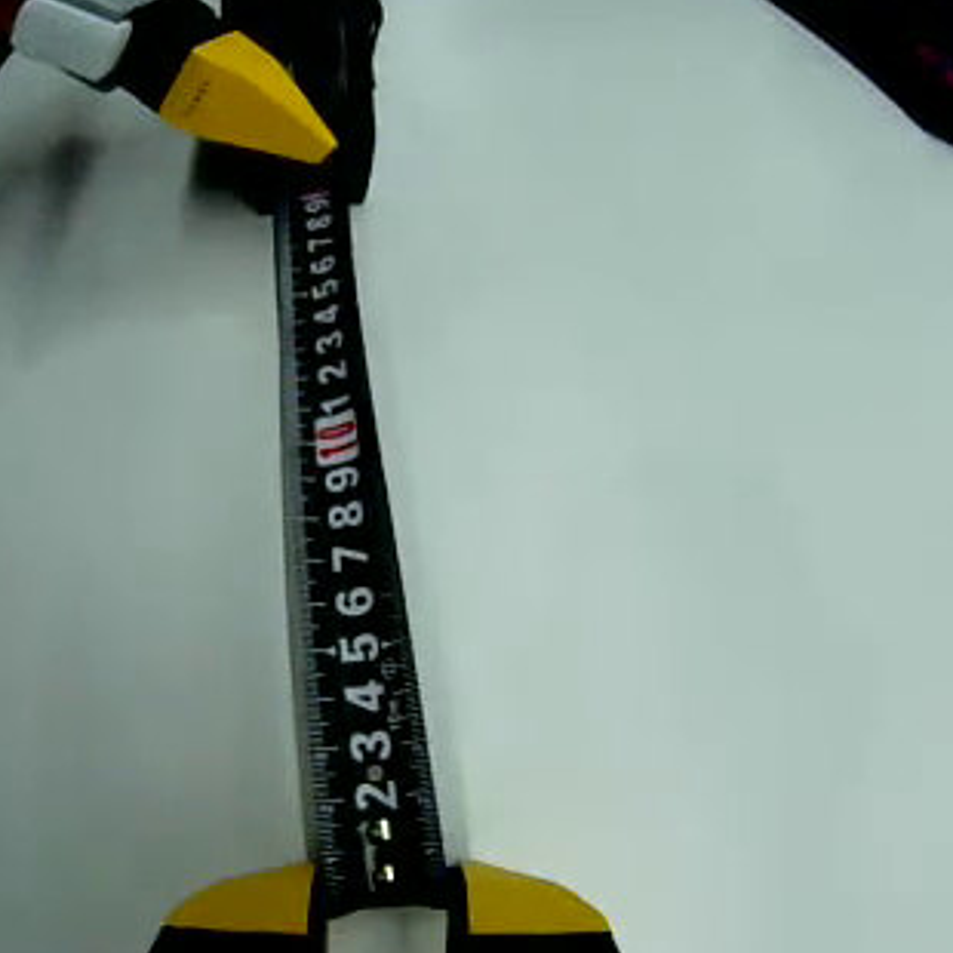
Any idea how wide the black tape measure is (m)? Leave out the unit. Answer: 0.022
